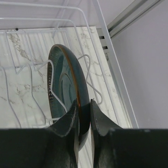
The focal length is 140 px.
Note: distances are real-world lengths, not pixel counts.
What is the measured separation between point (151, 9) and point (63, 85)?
248 millimetres

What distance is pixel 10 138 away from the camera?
0.110 feet

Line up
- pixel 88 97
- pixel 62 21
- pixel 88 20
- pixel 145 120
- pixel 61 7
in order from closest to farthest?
pixel 88 97
pixel 61 7
pixel 62 21
pixel 88 20
pixel 145 120

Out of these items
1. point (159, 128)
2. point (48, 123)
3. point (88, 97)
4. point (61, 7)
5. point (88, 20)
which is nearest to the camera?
point (88, 97)

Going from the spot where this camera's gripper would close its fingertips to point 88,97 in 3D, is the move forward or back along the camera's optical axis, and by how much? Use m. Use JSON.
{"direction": "back", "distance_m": 0.024}

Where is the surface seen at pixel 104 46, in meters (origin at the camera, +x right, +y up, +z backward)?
(0.057, 0.104, -0.379)

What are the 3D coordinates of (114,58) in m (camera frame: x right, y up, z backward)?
(0.045, 0.038, -0.199)

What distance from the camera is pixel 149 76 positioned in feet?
1.072

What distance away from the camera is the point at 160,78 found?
0.305 metres

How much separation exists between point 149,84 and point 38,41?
0.891 feet

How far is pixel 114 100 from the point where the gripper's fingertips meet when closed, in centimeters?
20.0

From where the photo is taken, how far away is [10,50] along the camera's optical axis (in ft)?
0.807

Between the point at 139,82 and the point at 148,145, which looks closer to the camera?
the point at 148,145

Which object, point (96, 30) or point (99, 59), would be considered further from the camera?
point (96, 30)

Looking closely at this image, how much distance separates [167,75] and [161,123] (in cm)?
12.4

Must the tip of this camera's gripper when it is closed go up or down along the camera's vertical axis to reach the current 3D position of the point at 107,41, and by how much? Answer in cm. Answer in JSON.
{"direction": "up", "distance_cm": 8.4}

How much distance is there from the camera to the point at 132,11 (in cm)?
30.6

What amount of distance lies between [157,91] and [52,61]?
0.253 meters

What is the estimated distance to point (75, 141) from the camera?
0.080 m

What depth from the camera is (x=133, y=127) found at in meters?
0.345

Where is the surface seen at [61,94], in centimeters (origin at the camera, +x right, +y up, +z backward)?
(-3.4, -1.6, -21.4)

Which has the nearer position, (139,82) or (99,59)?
(99,59)

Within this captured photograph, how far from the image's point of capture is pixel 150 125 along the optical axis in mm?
358

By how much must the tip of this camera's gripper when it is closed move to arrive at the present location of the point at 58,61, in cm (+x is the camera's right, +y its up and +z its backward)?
(-3.9, 5.4, -5.1)

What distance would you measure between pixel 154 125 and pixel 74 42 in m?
0.288

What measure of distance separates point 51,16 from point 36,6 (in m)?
0.039

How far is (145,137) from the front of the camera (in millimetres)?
33
